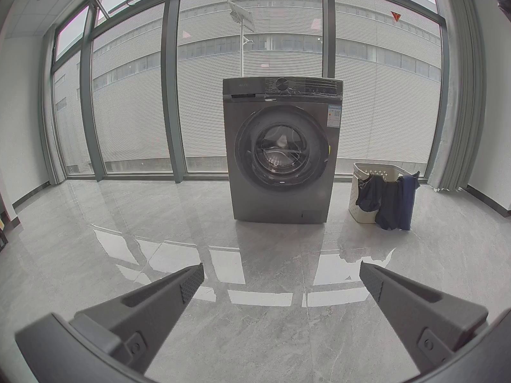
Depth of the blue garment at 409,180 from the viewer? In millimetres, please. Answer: 843 mm
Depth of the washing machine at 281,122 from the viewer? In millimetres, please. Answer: 775 mm
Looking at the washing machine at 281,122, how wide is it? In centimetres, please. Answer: 57.1 cm
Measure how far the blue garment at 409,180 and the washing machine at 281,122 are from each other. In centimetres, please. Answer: 82.7 cm
